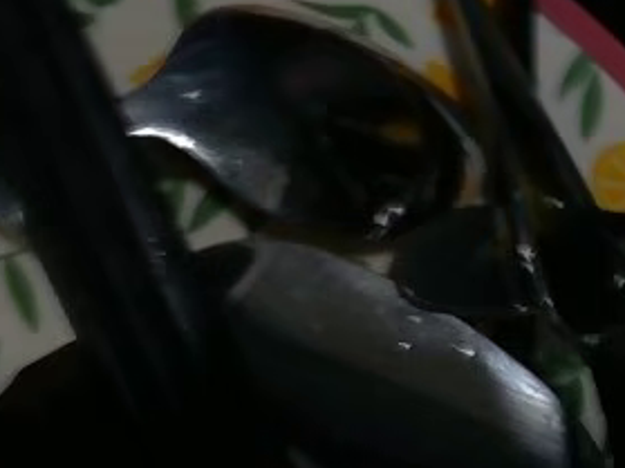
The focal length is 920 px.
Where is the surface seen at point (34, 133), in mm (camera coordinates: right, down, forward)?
(-33, -12, 107)

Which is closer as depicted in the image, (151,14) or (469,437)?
(469,437)

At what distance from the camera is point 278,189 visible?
0.120 m

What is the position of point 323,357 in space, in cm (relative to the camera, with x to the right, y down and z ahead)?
(0.1, 1.3, 10.2)

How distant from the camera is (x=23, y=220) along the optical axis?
106 millimetres

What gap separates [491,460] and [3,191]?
0.208ft

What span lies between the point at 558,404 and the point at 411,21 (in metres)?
0.075

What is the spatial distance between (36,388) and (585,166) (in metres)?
0.108

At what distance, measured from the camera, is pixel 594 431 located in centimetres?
10.4

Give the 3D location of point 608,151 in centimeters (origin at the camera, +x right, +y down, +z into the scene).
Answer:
(5.2, -1.5, 16.6)

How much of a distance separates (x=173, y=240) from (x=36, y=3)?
0.121 ft

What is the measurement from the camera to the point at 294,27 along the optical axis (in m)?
0.128

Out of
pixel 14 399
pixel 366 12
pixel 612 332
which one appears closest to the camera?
pixel 14 399

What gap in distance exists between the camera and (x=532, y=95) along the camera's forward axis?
13.8cm

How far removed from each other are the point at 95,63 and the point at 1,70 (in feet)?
0.041

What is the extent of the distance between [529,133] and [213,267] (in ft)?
0.180

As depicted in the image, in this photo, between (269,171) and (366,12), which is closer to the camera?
(269,171)

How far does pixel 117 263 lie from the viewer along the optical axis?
102 mm

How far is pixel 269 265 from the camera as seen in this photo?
104mm

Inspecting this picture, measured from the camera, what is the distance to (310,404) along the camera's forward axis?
10.0 cm

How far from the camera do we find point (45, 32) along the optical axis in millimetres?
114

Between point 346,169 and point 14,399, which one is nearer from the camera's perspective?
point 14,399

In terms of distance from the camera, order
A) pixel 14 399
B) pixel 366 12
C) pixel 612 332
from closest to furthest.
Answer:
1. pixel 14 399
2. pixel 612 332
3. pixel 366 12
